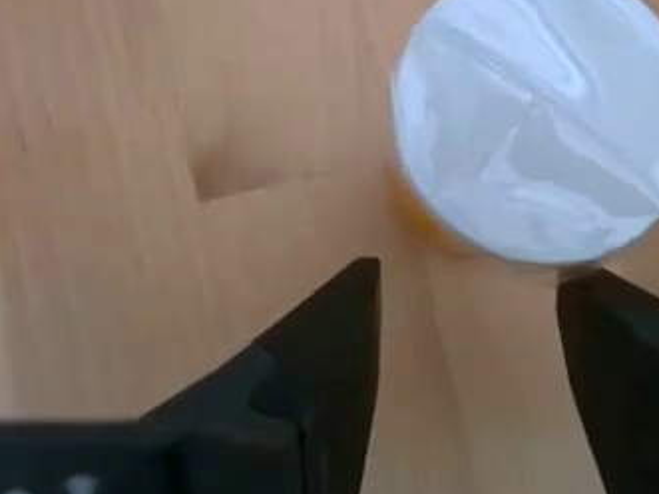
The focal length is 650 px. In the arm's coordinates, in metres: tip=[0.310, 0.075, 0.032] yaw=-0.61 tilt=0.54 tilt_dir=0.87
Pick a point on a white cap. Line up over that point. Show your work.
White cap: at (544, 90)
Where the gripper would land: (443, 304)
Error right in the picture: about 0.008 m
Error up in the picture: about 0.029 m
Picture right, in the arm's axes = (cos(yaw), sin(yaw)) = (cos(-0.61), sin(-0.61)) = (0.820, -0.573)
Picture up, in the arm's axes = (-sin(yaw), cos(yaw)) = (0.573, 0.820)
Move = error right * picture right + error up * picture up = 0.008 * (0.820, -0.573) + 0.029 * (0.573, 0.820) = (0.023, 0.019) m
Goal = tip + move = (0.310, 0.075) + (0.023, 0.019) = (0.333, 0.094) m
Length of the move = sqrt(0.023^2 + 0.019^2) = 0.030 m
Already lined up (within 0.02 m)? 0.030 >= 0.02, so no
